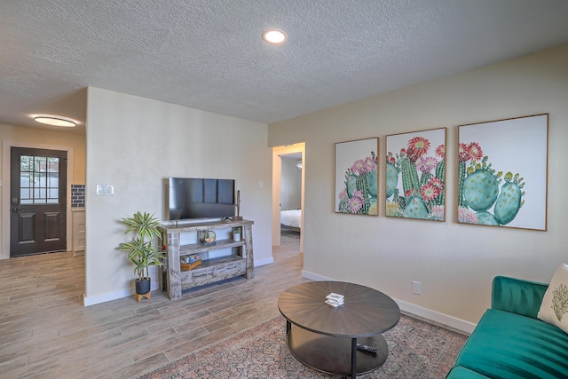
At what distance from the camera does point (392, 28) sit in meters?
1.87

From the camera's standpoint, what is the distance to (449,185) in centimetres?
263

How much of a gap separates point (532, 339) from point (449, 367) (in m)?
0.68

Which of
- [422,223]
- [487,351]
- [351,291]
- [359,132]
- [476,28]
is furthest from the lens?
[359,132]

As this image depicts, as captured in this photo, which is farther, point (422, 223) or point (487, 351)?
point (422, 223)

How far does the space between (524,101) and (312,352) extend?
269cm

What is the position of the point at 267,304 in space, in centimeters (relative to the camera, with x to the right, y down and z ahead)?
(-19, 134, 310)

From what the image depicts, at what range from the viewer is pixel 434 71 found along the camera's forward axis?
100 inches

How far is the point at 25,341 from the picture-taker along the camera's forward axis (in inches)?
91.1

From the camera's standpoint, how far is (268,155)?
4.83 m

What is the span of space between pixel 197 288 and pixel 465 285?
3080 millimetres

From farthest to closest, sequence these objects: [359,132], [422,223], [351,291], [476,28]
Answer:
[359,132] > [422,223] > [351,291] > [476,28]

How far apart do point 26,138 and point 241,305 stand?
5.43 m

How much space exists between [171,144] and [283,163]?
18.8 ft

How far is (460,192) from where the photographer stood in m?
2.54

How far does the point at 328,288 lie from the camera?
2.40 m

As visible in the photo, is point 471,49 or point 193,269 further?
point 193,269

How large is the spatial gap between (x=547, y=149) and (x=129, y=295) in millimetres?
4500

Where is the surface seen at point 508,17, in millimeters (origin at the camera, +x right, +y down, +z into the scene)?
(1454, -1117, 1736)

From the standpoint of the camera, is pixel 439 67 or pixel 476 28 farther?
pixel 439 67

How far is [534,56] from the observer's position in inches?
86.4

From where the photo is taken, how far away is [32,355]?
2131 millimetres

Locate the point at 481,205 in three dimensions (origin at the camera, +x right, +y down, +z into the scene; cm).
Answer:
(179, 14, 243)
